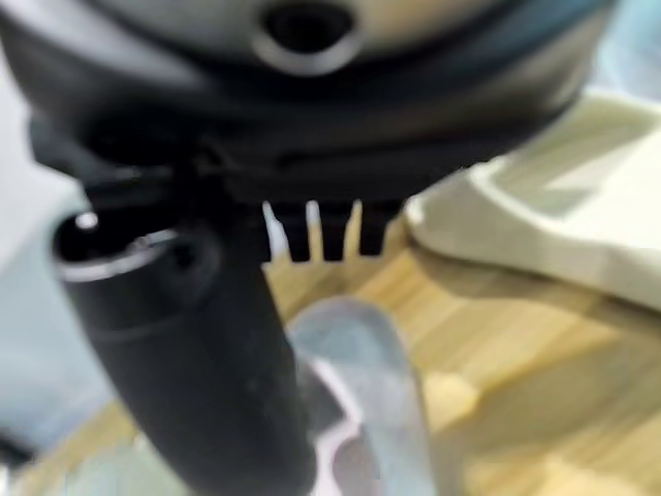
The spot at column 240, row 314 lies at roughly 6.1 cm from the camera.
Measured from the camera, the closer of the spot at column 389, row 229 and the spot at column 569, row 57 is the spot at column 569, row 57.
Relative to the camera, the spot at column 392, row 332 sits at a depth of 16.7 cm.
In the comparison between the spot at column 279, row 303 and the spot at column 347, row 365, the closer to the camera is the spot at column 347, row 365.
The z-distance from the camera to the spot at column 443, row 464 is 12.0 cm.
